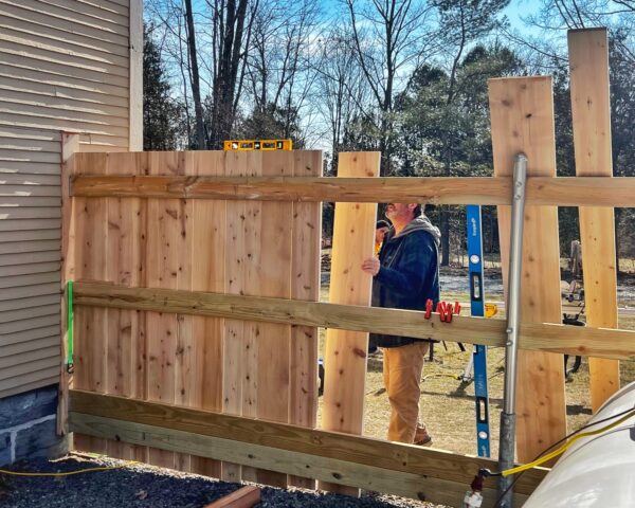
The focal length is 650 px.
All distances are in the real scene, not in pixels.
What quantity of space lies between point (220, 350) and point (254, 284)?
522 millimetres

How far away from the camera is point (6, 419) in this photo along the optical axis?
4465mm

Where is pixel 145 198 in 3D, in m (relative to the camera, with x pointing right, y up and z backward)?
(-1.19, 0.38, -4.46)

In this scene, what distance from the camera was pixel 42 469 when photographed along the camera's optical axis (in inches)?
179

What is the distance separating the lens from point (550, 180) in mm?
3305

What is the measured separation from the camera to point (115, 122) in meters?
5.16

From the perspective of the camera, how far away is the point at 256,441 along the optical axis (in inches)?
162

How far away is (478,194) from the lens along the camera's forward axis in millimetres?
3445

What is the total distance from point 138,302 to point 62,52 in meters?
1.91

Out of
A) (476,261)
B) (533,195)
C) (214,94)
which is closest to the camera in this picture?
(533,195)

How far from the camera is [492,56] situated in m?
25.5

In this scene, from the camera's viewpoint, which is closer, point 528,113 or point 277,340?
point 528,113

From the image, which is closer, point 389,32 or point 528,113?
point 528,113

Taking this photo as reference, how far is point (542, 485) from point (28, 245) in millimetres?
3718

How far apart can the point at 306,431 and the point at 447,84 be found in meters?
24.1

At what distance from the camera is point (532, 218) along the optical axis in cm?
344

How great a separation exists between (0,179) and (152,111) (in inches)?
723

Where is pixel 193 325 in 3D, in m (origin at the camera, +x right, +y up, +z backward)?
(-0.84, -0.48, -4.34)

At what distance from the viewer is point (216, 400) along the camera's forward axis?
14.0 feet

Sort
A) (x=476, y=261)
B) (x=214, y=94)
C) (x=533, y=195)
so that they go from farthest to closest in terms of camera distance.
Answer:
(x=214, y=94) → (x=476, y=261) → (x=533, y=195)

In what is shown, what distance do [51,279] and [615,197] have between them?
3.76 m

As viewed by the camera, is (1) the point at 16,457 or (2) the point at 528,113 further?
(1) the point at 16,457

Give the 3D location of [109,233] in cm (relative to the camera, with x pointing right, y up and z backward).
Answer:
(-150, 15, -465)
